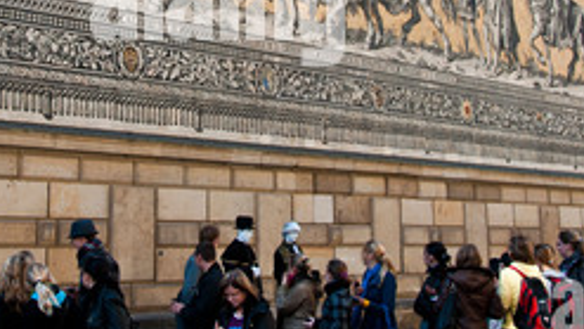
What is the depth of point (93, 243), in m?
5.570
